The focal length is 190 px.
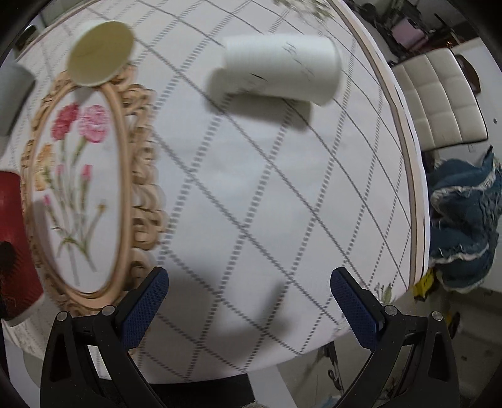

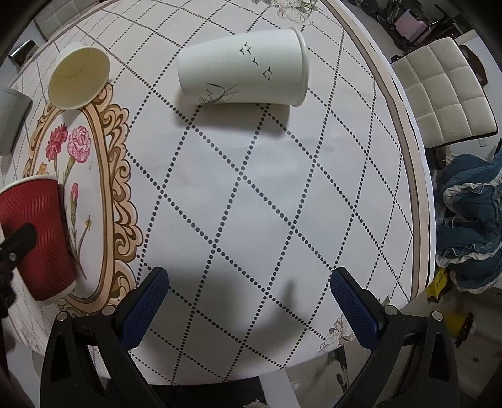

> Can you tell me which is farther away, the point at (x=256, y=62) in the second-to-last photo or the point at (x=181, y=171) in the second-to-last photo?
The point at (x=181, y=171) in the second-to-last photo, I'd say.
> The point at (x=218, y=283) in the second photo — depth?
Approximately 15.6cm.
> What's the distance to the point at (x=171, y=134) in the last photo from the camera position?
It's roughly 14.7cm from the lens.
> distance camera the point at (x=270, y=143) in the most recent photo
I'd say 15.7cm.
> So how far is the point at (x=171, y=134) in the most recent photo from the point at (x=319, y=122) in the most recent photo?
About 13.6cm apart.
